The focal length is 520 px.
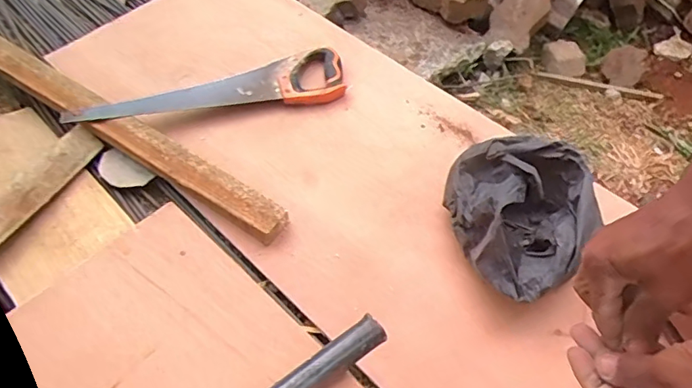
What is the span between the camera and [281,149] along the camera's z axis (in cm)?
90.3

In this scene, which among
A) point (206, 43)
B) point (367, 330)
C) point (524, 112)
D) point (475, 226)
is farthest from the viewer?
point (524, 112)

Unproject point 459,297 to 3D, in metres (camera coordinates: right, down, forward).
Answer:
(0.172, 0.156, 0.782)

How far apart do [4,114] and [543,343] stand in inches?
39.75

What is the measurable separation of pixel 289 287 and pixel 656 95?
0.930 meters

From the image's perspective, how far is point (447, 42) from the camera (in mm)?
1160

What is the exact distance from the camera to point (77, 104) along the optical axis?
3.002 ft

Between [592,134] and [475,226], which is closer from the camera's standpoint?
[475,226]

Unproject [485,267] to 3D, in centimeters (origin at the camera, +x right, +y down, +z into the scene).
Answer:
(19.2, 10.1, 71.0)

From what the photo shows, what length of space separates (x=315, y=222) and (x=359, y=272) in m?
0.106

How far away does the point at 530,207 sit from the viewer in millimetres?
794

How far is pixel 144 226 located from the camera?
1.734 ft

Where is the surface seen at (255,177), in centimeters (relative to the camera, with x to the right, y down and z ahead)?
(-15.0, -2.7, 86.2)

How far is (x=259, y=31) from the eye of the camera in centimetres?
106.5

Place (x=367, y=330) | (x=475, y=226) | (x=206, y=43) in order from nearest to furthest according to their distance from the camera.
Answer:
(x=367, y=330), (x=475, y=226), (x=206, y=43)

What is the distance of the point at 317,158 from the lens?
35.38 inches

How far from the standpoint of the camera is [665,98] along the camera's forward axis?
1143 millimetres

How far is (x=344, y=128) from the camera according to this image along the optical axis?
0.940 metres

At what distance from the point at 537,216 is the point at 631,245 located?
48.8 cm

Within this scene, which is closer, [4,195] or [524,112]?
[4,195]

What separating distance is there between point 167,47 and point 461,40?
635 mm

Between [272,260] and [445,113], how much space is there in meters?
0.421

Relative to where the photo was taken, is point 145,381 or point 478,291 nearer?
point 145,381
